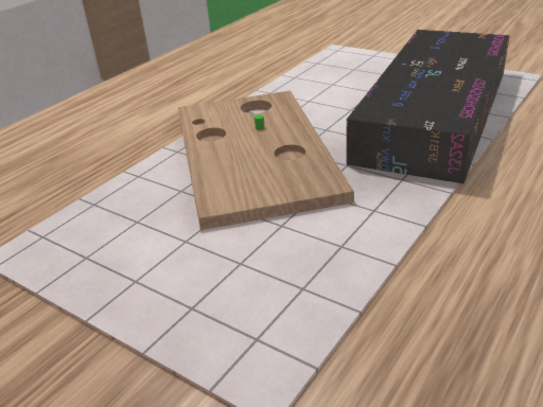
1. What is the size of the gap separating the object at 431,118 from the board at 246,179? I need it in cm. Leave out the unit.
1.1
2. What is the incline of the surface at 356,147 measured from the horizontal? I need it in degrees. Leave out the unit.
90
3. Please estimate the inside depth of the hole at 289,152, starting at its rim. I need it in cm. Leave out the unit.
0.6
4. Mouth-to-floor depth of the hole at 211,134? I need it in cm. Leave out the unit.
0.8
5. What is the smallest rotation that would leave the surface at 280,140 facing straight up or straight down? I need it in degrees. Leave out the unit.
1
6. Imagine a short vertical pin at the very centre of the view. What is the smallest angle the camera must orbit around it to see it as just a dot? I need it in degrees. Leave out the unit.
57
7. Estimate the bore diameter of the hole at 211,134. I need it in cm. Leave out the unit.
2.7
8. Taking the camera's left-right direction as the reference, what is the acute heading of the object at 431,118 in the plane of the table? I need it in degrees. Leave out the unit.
65
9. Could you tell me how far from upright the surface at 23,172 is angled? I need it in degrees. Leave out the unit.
90
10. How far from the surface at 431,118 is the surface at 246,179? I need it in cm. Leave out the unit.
14.9
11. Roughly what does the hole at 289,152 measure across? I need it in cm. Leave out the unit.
2.7
